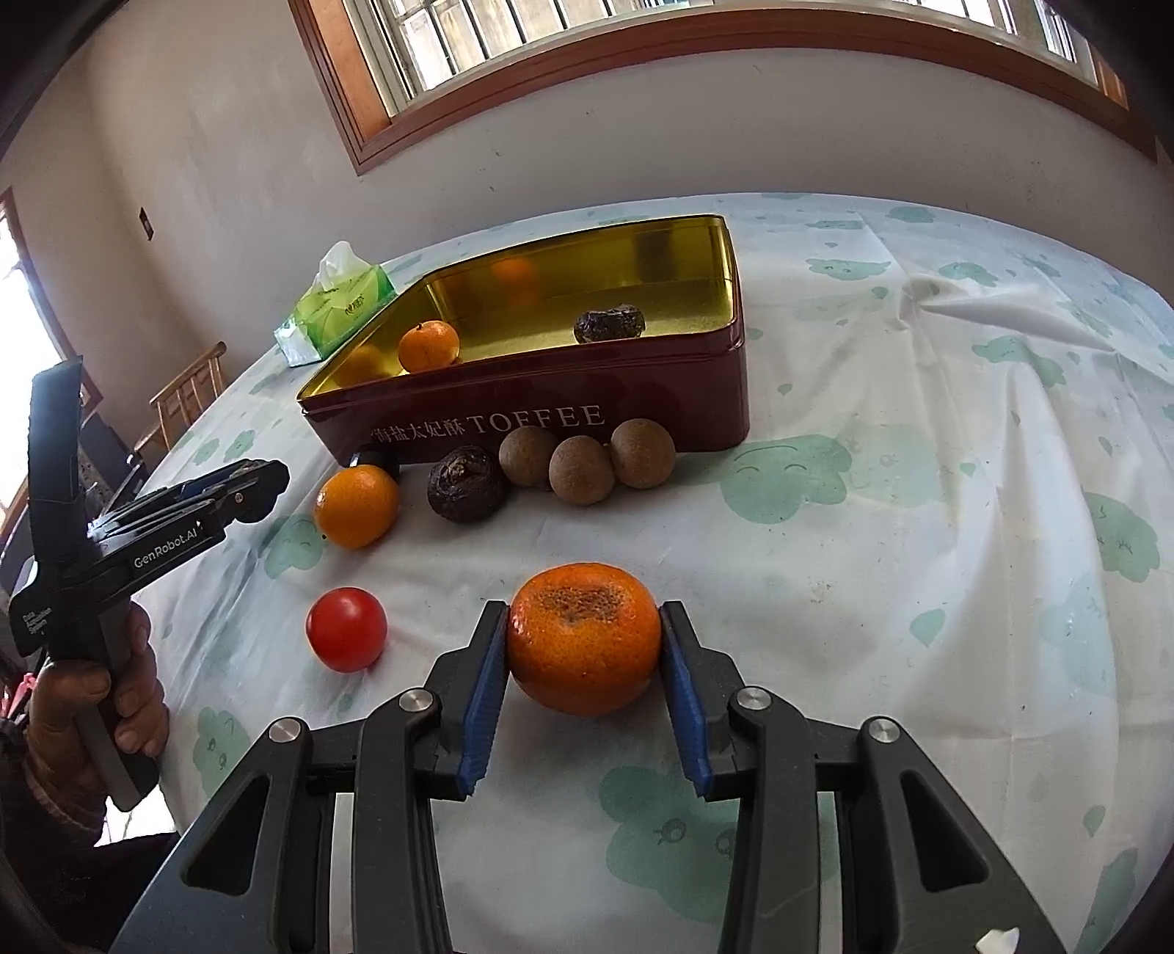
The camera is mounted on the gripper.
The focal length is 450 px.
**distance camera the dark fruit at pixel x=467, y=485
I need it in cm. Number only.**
17.3

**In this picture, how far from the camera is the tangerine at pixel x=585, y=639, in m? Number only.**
0.100

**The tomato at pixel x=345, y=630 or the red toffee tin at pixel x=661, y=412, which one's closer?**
tomato

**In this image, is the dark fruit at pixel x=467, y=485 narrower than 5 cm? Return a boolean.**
True

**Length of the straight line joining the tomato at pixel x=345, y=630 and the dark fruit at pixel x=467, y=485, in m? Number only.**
0.072

